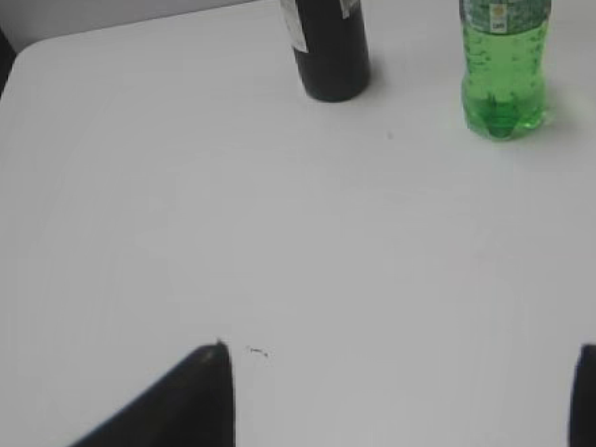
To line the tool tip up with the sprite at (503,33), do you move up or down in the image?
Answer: up
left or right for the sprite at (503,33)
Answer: right
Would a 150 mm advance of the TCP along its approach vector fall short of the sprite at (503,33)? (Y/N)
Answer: Y
